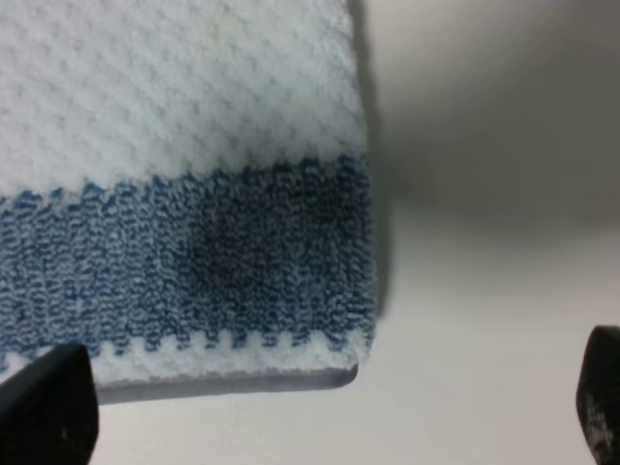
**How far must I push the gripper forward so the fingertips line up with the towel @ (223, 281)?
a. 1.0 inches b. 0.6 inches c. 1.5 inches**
c

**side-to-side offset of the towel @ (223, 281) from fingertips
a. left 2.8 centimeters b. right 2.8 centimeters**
a

